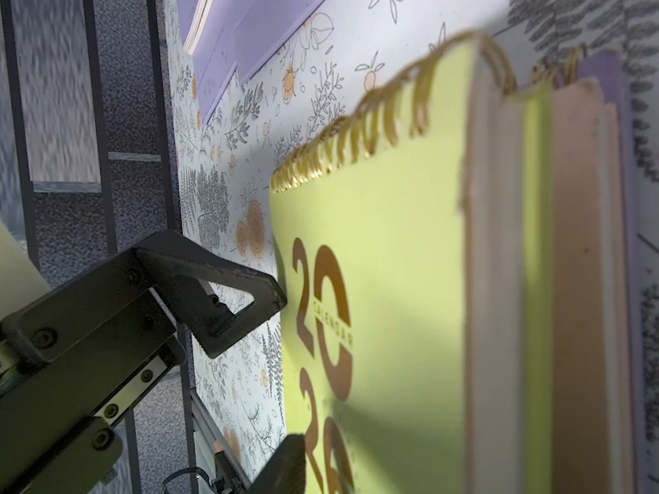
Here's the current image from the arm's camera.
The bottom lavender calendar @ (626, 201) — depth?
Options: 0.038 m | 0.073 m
0.073 m
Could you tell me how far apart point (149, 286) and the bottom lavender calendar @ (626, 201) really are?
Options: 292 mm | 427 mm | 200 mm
200 mm
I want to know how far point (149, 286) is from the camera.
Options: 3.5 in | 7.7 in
7.7 in
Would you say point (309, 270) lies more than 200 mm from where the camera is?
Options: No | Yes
No
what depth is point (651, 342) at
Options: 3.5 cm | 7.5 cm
7.5 cm
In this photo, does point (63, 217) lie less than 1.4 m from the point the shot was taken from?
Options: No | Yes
Yes
